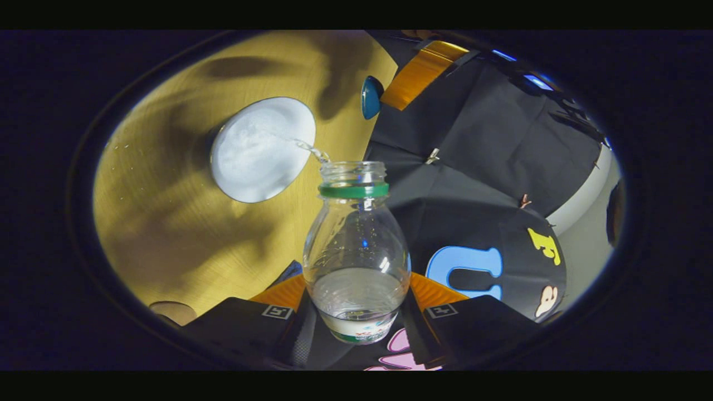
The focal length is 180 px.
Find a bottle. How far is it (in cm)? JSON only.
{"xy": [357, 260], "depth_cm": 8.8}
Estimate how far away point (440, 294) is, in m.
0.09
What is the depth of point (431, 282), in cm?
10.7
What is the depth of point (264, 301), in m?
0.09
